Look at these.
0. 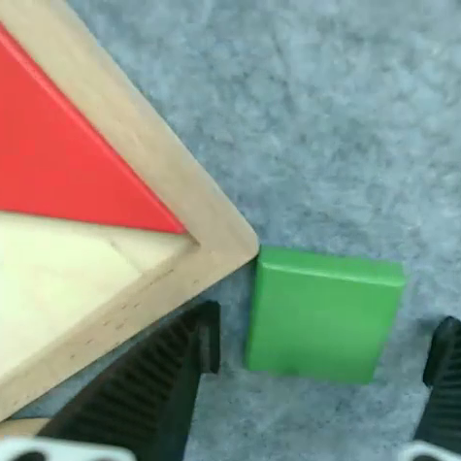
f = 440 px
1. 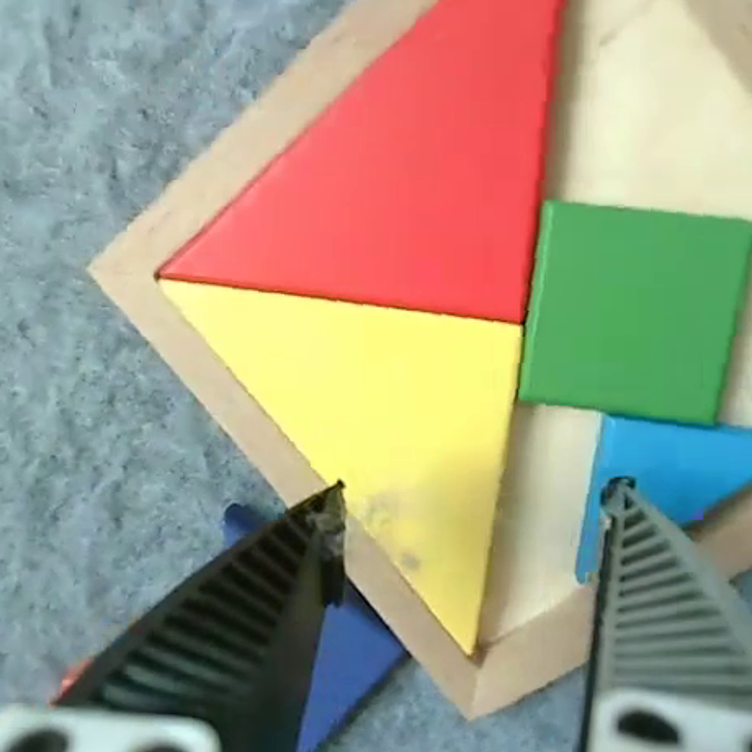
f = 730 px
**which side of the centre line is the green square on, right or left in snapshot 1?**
Right.

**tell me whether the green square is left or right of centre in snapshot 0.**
Right.

